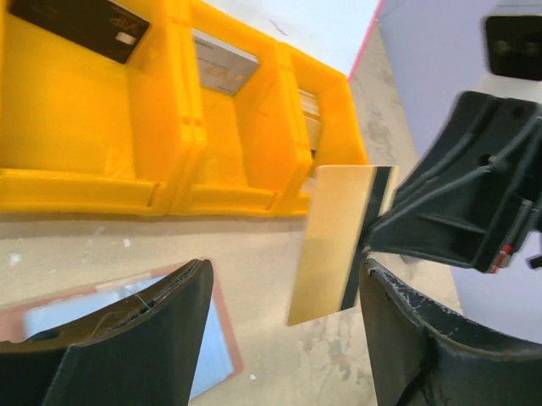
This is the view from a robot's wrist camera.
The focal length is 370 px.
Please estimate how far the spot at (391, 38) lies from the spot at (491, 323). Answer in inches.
roughly 25.9 in
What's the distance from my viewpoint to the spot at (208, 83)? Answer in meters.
roughly 0.393 m
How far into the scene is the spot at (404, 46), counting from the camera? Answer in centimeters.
roughly 80.2 cm
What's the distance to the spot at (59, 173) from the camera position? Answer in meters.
roughly 0.238 m
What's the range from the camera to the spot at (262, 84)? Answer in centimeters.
roughly 38.3 cm
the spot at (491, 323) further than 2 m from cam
no
